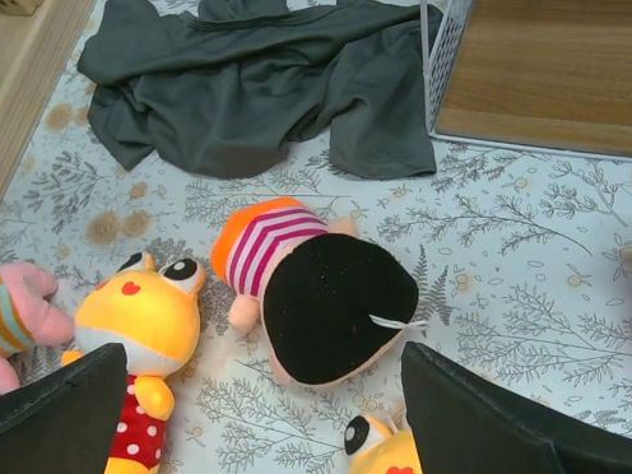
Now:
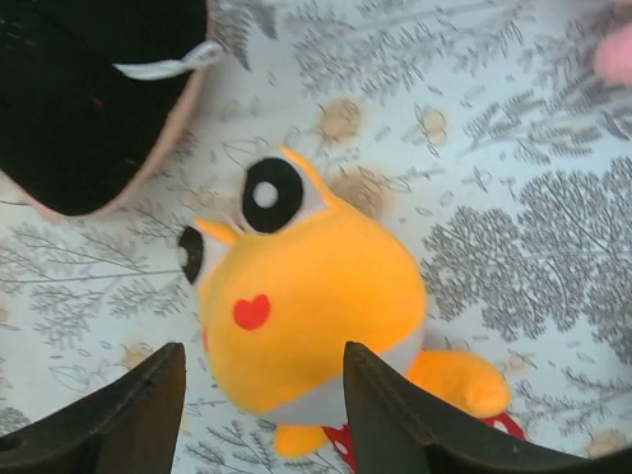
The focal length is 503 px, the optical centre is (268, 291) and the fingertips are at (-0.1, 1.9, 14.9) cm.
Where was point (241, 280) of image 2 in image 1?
[397, 455]
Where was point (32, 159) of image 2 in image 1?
[299, 344]
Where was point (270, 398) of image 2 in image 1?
out of view
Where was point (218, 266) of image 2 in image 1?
[377, 445]
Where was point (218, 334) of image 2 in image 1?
out of view
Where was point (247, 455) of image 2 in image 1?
out of view
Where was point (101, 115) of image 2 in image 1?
[352, 336]
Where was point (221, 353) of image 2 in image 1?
out of view
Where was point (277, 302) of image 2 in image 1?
out of view
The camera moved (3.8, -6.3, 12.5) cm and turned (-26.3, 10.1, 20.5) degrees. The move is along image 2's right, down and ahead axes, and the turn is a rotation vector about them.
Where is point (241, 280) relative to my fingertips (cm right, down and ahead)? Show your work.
Match in image 1: (397, 455)
Lens distortion: small
With the camera's turn undone = (397, 455) rotated by (26.3, -10.1, -20.5) degrees = (310, 184)
Disparity in y = 184 - 280 = -96 px
Pixels from centre = 184 - 291 = -107 px
Depth = (focal length * move down - pixels from centre * move ahead) / disparity = (503 * (-6.3) - (-107) * 12.5) / (-96) = (-3168.9 - (-1337.5)) / (-96) = -1831.4 / (-96) = 19.1 cm
Right of the camera = (x - centre x) * depth / focal length = (241 - 268) * 19.1 / 503 = -1.0 cm
Down from the camera = (y - centre y) * depth / focal length = (280 - 291) * 19.1 / 503 = -0.4 cm
Offset = (right, down, depth) - fingertips = (-1.0, -0.4, 19.1) - (-0.1, 1.9, 14.9) = (-0.9, -2.3, 4.2) cm
Is that point where the fingertips would close? no
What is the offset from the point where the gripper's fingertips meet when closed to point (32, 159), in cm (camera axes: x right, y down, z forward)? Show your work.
Match in image 1: (299, 344)
Lens distortion: small
With the camera's turn undone = (299, 344) rotated by (26.3, -10.1, -20.5) degrees = (184, 111)
Disparity in x = 184 - 32 = 152 px
Pixels from centre = 184 - 268 = -84 px
Depth = (focal length * move right - pixels from centre * move ahead) / disparity = (503 * 3.8 - (-84) * 12.5) / 152 = (1911.4 - (-1050)) / 152 = 2961.4 / 152 = 19.5 cm
Right of the camera = (x - centre x) * depth / focal length = (32 - 268) * 19.5 / 503 = -9.1 cm
Down from the camera = (y - centre y) * depth / focal length = (159 - 291) * 19.5 / 503 = -5.1 cm
Offset = (right, down, depth) - fingertips = (-9.1, -5.1, 19.5) - (-0.1, 1.9, 14.9) = (-9.0, -7.0, 4.6) cm
Is that point where the fingertips would close? no
